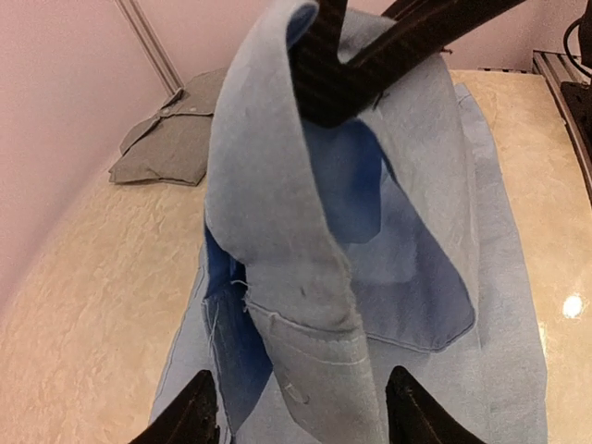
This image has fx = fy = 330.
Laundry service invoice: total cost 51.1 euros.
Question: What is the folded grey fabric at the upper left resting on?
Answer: The beige surface

Question: Verify: point x=154, y=98 has smaller depth from the camera than the point at x=314, y=342. Yes or no?
Answer: No.

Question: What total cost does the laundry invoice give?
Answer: 51.1 euros

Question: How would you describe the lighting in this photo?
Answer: The lighting is warm and indoor, with a small bright reflection on the shiny surface at the right.

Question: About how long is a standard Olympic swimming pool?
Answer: 50 metres

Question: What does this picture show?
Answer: A dark gripper is holding up part of a light blue-grey piece of cloth above a shiny beige surface, with a folded grey cloth item behind it.

